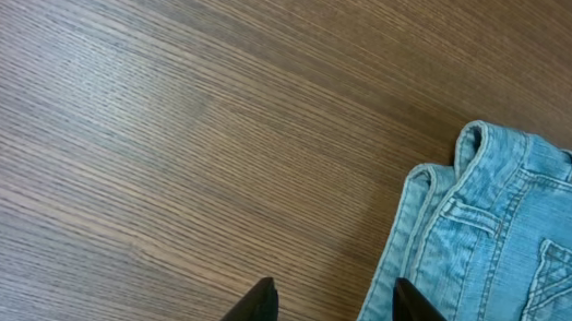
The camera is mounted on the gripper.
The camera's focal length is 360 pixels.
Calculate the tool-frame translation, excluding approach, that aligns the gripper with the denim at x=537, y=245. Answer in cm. It's 13.9 cm right and 8.2 cm down.
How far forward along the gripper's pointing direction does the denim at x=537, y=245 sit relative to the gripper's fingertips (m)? 0.126 m.
